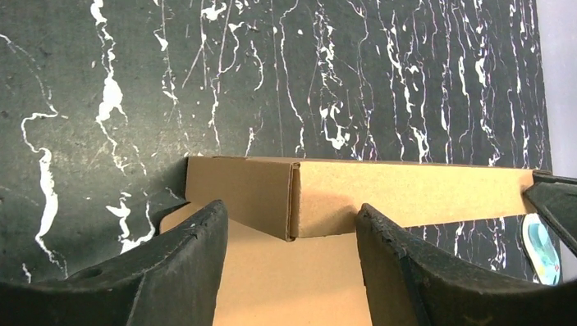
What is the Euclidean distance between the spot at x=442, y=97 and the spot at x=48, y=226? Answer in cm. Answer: 42.0 cm
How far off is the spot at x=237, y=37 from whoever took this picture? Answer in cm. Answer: 27.6 cm
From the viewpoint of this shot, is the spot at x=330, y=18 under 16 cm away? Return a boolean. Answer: False
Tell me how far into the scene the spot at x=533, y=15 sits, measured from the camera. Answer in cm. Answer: 62.9 cm
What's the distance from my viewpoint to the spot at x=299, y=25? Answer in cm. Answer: 31.2 cm
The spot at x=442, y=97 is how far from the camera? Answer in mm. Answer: 436 mm
